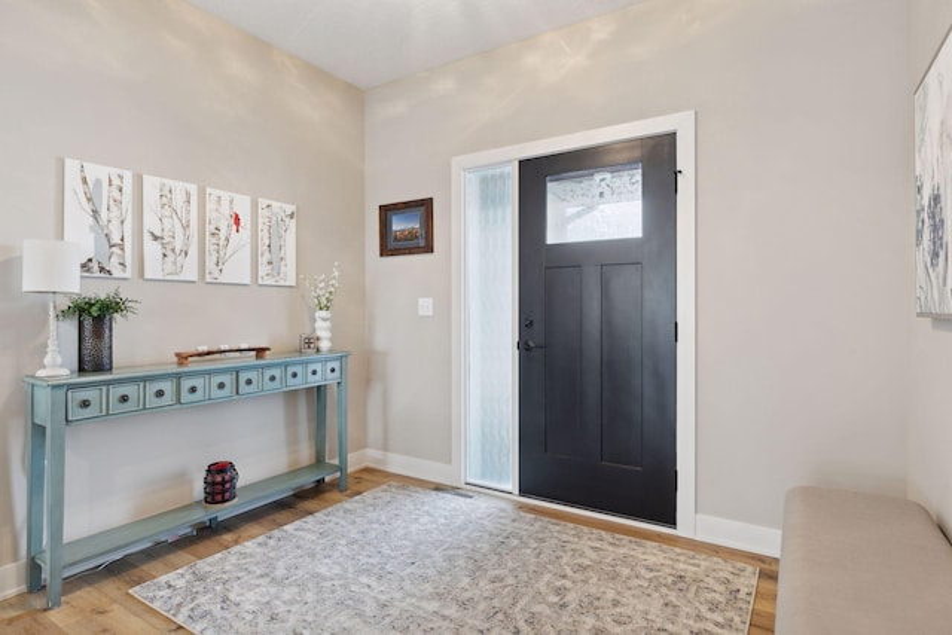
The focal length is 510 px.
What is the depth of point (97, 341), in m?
2.264
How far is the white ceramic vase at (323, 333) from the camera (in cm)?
333.0
